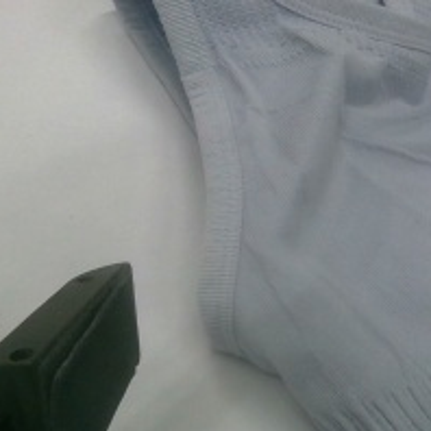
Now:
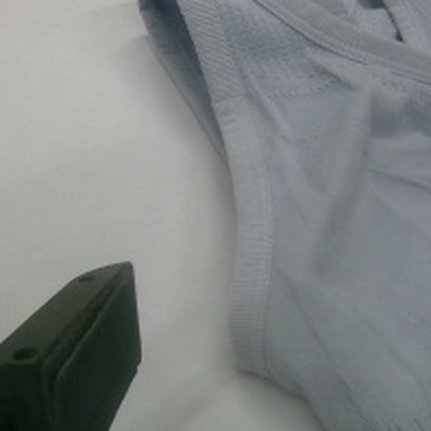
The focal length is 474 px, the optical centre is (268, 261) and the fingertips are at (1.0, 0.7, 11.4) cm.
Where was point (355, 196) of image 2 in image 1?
[330, 167]
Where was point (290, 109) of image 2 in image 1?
[261, 79]
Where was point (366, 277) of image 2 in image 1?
[343, 250]
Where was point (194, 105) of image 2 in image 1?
[166, 81]
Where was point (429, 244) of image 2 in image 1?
[411, 214]
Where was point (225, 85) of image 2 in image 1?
[193, 57]
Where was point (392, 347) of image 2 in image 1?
[371, 321]
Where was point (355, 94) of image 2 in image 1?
[329, 60]
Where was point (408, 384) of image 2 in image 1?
[385, 358]
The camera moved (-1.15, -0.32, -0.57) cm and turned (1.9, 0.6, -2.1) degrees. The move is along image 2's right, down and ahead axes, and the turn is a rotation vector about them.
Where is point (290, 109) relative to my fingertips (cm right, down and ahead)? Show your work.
Same point in image 1: (261, 79)
Lens distortion: small
Corrected for the turn = (261, 79) rotated by (-1.9, -0.6, 2.1) degrees = (262, 97)
Parallax in x = 262 - 290 = -28 px
Pixels from centre = 262 - 268 = -6 px
Depth = (focal length * move right - pixels from centre * move ahead) / parallax = (474 * (-1.15) - (-6) * (-0.57)) / (-28) = (-545.1 - 3.42) / (-28) = -548.52 / (-28) = 19.6 cm
Right of the camera = (x - centre x) * depth / focal length = (290 - 268) * 19.6 / 474 = 0.9 cm
Down from the camera = (y - centre y) * depth / focal length = (109 - 261) * 19.6 / 474 = -6.3 cm
From the fingertips = (right, down, depth) - fingertips = (0.9, -6.3, 19.6) - (1.0, 0.7, 11.4) = (-0.1, -7.0, 8.2) cm
Would the fingertips close on that exact spot? no
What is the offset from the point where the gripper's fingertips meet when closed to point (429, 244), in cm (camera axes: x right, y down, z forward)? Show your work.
Same point in image 1: (411, 214)
Lens distortion: small, but the point shifts too little to triangulate reliably
Depth by eye ≈ 18.0 cm
Right of the camera = (x - centre x) * depth / focal length = (429 - 268) * 18.0 / 474 = 6.1 cm
Down from the camera = (y - centre y) * depth / focal length = (244 - 261) * 18.0 / 474 = -0.6 cm
From the fingertips = (right, down, depth) - fingertips = (6.1, -0.6, 18.0) - (1.0, 0.7, 11.4) = (5.1, -1.3, 6.6) cm
Would the fingertips close on that exact spot? no
